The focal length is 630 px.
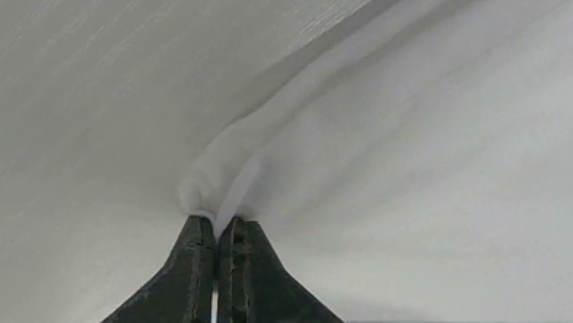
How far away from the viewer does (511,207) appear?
0.164 m

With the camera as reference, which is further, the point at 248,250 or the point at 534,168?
the point at 534,168

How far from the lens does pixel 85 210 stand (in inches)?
5.88

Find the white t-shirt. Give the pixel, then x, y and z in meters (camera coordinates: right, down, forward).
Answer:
(569, 138), at (0.067, -0.006, 0.155)

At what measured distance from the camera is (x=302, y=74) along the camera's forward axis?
13.8 cm

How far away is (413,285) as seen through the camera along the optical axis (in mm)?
174

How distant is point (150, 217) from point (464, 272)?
3.35 inches

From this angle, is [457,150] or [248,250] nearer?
[248,250]

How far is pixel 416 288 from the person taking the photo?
0.175 metres

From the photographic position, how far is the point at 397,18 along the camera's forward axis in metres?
0.134

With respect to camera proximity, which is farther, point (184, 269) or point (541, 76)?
point (541, 76)

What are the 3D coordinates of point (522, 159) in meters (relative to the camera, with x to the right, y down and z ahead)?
(0.057, -0.001, 0.157)

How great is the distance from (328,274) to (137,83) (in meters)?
0.072

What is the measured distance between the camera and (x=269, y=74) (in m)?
0.137

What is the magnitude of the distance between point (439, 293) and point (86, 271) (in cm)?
9.5

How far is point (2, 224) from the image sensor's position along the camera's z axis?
0.149 metres

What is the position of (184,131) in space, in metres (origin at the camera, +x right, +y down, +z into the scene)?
(-0.023, -0.007, 0.142)

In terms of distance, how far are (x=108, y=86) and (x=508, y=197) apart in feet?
0.332
